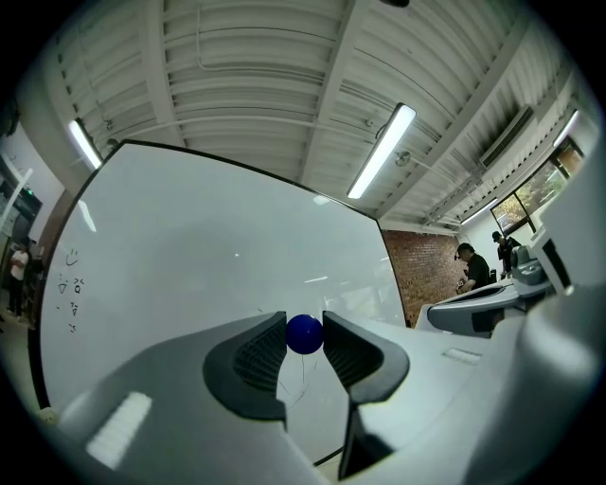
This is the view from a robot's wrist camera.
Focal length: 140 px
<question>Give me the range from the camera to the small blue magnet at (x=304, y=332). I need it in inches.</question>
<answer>3.6 inches.</answer>
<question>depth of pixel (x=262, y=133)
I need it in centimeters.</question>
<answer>125.0 centimeters.</answer>
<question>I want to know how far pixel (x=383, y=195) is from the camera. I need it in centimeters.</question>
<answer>217.8 centimeters.</answer>
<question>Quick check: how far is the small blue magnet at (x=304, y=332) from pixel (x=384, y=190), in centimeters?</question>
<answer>255.6 centimeters.</answer>
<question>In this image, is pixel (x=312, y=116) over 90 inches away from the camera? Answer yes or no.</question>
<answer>No.</answer>
